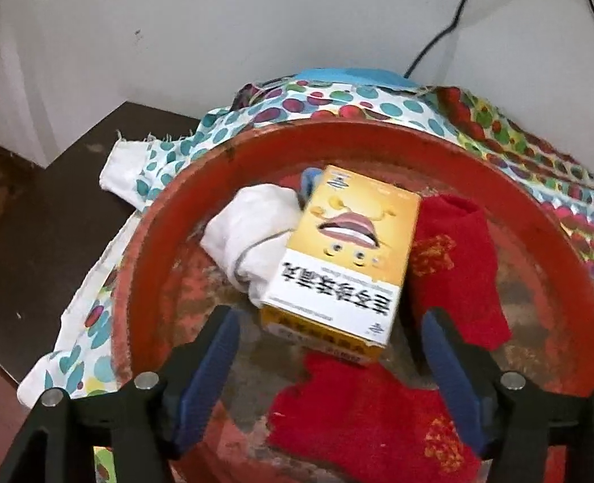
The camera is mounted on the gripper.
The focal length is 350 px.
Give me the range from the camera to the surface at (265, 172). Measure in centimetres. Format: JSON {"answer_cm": 26.6}
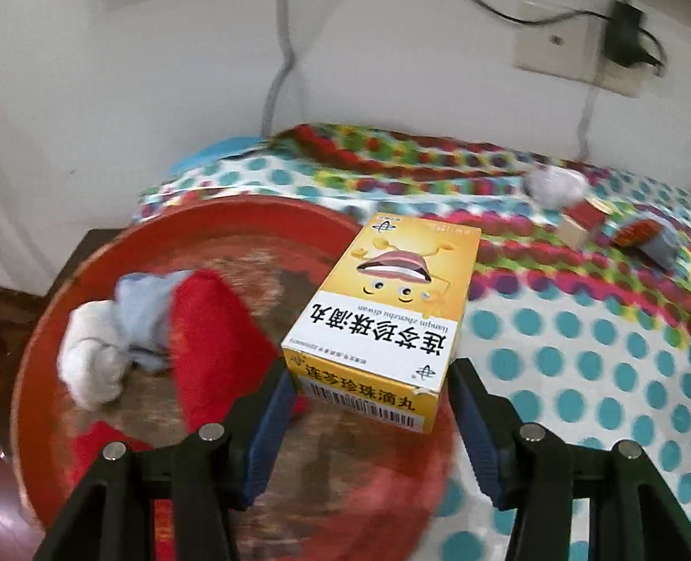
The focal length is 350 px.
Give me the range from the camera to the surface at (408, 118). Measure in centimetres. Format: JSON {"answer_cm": 37.1}
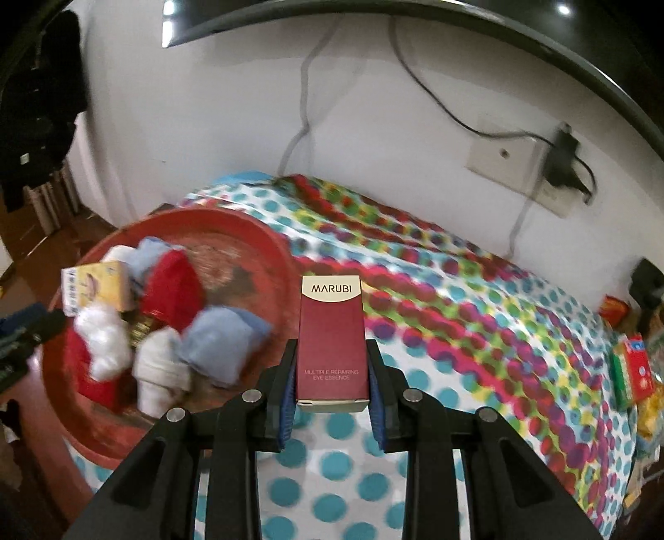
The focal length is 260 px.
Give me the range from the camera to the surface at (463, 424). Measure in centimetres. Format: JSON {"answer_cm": 6.5}
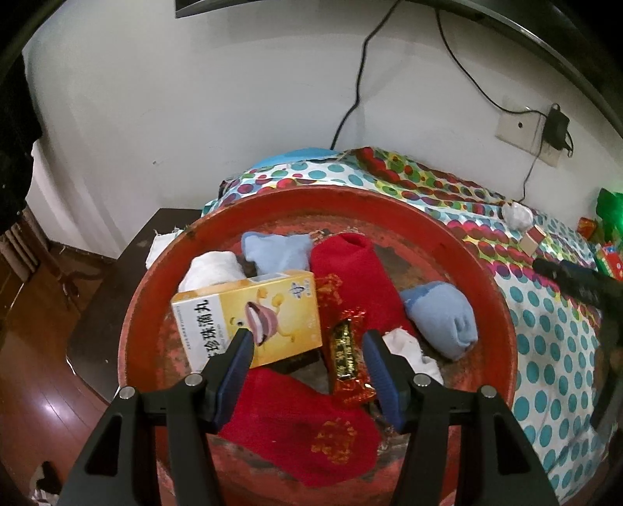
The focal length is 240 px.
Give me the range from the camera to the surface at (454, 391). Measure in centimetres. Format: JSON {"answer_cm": 6.6}
